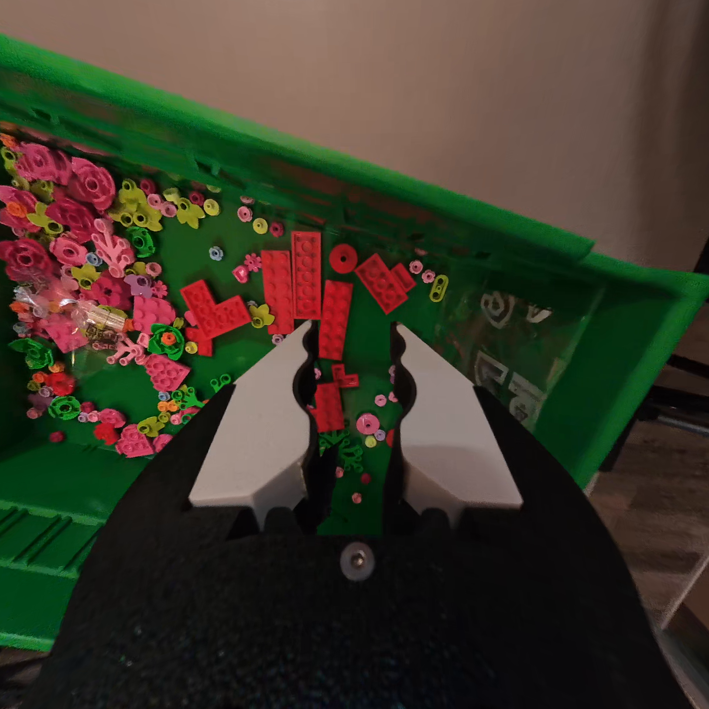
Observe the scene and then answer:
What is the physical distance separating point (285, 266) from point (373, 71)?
4.04 inches

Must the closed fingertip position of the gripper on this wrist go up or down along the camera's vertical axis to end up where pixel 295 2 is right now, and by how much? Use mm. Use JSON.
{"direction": "up", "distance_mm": 145}

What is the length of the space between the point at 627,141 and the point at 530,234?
15.0 cm

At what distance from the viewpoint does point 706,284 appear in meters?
0.078

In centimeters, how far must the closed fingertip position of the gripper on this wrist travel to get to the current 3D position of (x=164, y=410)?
14.3

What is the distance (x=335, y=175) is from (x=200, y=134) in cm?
3.4

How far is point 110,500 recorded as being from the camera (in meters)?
0.183

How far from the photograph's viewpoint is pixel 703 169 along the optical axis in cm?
15.9

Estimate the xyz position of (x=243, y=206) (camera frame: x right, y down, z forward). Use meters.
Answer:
(-0.060, -0.080, 0.161)

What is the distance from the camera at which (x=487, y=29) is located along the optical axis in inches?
5.48

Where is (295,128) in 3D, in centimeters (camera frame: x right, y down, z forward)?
(-3.0, -11.5, 15.2)

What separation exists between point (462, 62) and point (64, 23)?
0.610ft

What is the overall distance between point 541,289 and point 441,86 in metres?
0.114

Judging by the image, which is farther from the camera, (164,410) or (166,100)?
(164,410)

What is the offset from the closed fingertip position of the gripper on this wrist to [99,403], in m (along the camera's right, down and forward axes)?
(-0.171, 0.048, 0.047)

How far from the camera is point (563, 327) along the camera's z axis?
11.0cm

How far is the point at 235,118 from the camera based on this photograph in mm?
66

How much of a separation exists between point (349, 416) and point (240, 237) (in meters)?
0.129

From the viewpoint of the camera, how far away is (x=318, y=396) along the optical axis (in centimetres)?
19.0

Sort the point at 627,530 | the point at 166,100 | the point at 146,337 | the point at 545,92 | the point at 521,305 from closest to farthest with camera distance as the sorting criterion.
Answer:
the point at 166,100 → the point at 521,305 → the point at 545,92 → the point at 146,337 → the point at 627,530

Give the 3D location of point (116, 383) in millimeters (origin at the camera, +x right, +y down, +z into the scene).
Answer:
(-156, 19, 195)

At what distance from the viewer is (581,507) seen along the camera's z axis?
0.061 meters

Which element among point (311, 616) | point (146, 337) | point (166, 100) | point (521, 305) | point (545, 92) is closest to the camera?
point (311, 616)

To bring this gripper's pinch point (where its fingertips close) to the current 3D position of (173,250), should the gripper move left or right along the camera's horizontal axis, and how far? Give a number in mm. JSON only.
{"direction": "left", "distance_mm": 103}

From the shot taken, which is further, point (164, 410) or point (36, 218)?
point (164, 410)

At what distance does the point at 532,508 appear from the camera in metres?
0.062
